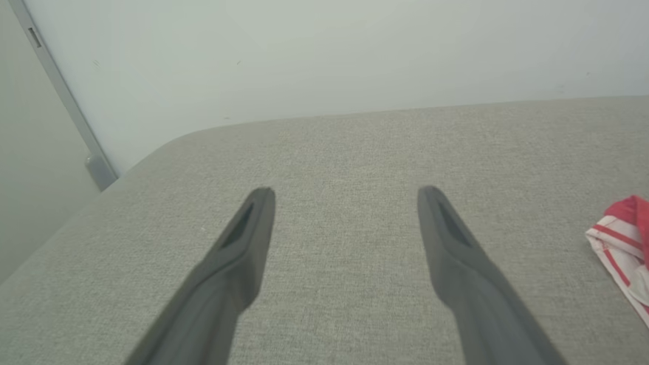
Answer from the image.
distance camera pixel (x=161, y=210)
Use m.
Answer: about 0.379 m
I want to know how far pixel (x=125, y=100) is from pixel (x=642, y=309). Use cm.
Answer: about 92.4 cm
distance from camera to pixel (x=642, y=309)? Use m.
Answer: about 0.185 m
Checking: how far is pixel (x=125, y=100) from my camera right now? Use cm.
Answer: about 82.5 cm
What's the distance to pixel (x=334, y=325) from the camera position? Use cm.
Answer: about 22.4 cm
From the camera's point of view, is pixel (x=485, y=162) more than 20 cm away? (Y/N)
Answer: Y
